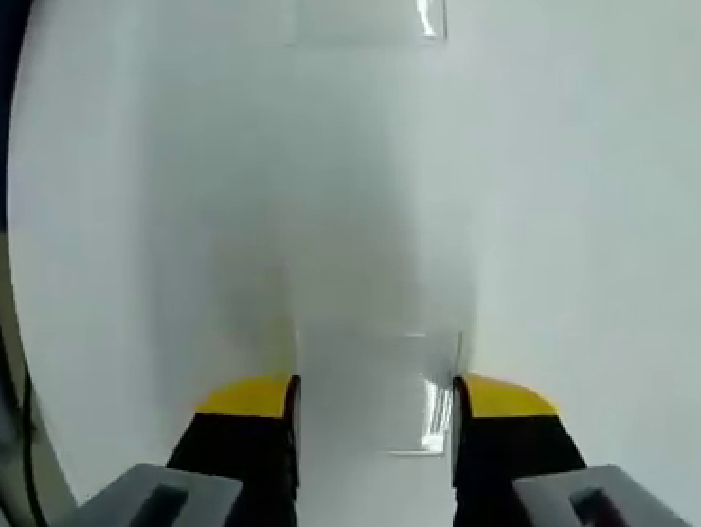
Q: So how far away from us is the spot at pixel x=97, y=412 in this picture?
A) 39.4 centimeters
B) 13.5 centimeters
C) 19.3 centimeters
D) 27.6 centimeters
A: B
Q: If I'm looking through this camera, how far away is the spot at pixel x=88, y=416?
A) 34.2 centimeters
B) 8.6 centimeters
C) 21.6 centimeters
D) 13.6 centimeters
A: D
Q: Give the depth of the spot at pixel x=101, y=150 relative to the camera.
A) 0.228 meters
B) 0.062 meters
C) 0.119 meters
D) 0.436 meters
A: C
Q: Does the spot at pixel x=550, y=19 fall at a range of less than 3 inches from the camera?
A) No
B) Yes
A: A
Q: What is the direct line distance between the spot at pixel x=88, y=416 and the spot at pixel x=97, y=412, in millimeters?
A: 8 millimeters
